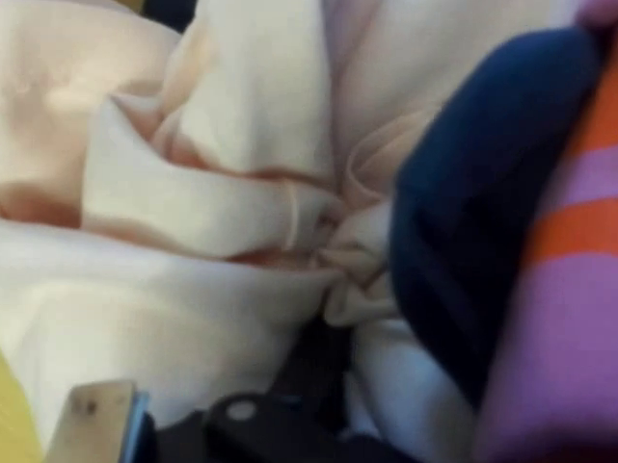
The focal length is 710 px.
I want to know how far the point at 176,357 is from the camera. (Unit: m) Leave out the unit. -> 0.141
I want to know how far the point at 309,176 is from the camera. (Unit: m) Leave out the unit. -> 0.146
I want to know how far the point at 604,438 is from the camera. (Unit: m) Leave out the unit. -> 0.099
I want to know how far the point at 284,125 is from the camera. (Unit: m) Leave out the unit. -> 0.142
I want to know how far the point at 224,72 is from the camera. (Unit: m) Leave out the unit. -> 0.139
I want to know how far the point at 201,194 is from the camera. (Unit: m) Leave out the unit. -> 0.142
